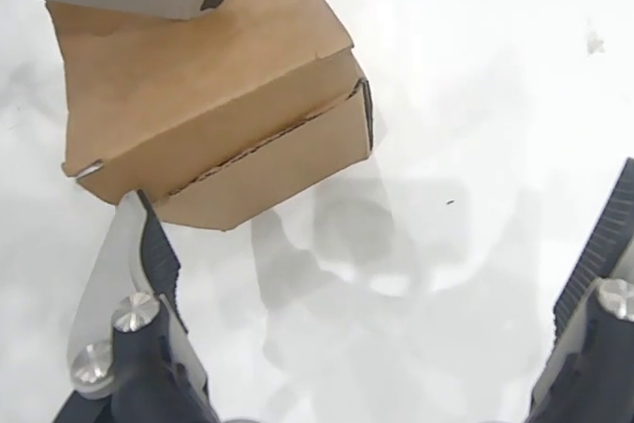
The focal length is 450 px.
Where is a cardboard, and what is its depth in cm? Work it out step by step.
Location: (220, 113)
Opposite edges: (66, 151), (332, 11)
Apparent size = √((332 - 66)² + (151 - 11)²) = 301 px
Physical size ≈ 8.0 cm
Distance from the camera = focal length · physical size / apparent size = 450 · 8.0 / 301 = 12.0 cm
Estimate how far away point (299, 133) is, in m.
0.14
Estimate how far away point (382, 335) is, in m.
0.19
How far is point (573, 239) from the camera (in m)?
0.20
